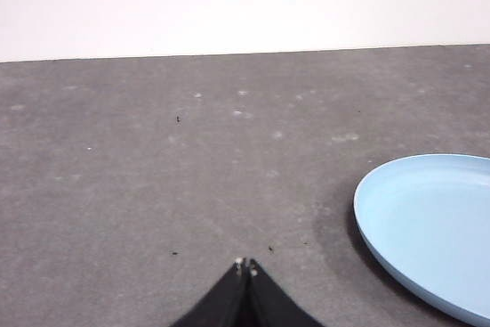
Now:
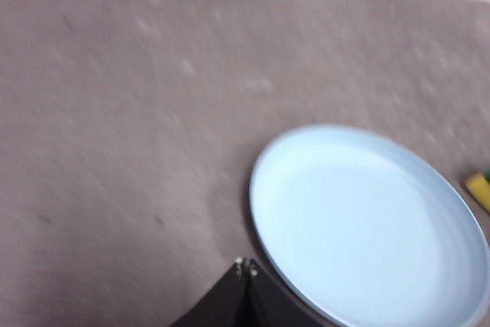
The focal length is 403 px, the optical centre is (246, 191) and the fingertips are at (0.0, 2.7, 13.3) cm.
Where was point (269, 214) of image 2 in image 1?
[378, 234]
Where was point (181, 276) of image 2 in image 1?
[297, 292]
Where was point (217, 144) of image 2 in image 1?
[314, 186]
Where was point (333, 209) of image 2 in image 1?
[449, 225]
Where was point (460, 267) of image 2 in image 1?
out of view
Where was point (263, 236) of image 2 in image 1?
[379, 251]
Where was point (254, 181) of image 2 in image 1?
[356, 206]
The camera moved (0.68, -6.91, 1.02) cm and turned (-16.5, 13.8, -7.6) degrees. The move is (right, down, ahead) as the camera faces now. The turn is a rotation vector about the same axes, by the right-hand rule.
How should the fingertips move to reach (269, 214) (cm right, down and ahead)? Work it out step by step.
In image 1: (378, 234)
Lens distortion: small
Without the rotation = (378, 234) rotated by (16.5, -13.8, 7.6) degrees = (278, 128)
Shift in y = 128 - 214 = -86 px
Pixels from centre = 128 - 191 = -63 px
Depth = (focal length * move down - pixels from centre * move ahead) / shift = (403 * (-6.91) - (-63) * 1.02) / (-86) = (-2784.73 - (-64.26)) / (-86) = -2720.47 / (-86) = 31.6 cm
Right of the camera = (x - centre x) * depth / focal length = (269 - 246) * 31.6 / 403 = 1.8 cm
Down from the camera = (y - centre y) * depth / focal length = (214 - 191) * 31.6 / 403 = 1.8 cm
From the fingertips = (right, down, depth) - fingertips = (1.8, 1.8, 31.6) - (0.0, 2.7, 13.3) = (1.8, -0.9, 18.3) cm
Would the fingertips close on that exact spot? no
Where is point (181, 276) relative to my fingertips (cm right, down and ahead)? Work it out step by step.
In image 1: (297, 292)
Lens distortion: small
Without the rotation = (297, 292) rotated by (16.5, -13.8, 7.6) degrees = (193, 173)
Shift in y = 173 - 276 = -103 px
Pixels from centre = 173 - 191 = -18 px
Depth = (focal length * move down - pixels from centre * move ahead) / shift = (403 * (-6.91) - (-18) * 1.02) / (-103) = (-2784.73 - (-18.36)) / (-103) = -2766.37 / (-103) = 26.9 cm
Right of the camera = (x - centre x) * depth / focal length = (181 - 246) * 26.9 / 403 = -4.3 cm
Down from the camera = (y - centre y) * depth / focal length = (276 - 191) * 26.9 / 403 = 5.7 cm
From the fingertips = (right, down, depth) - fingertips = (-4.3, 5.7, 26.9) - (0.0, 2.7, 13.3) = (-4.3, 3.0, 13.6) cm
Would the fingertips close on that exact spot? no
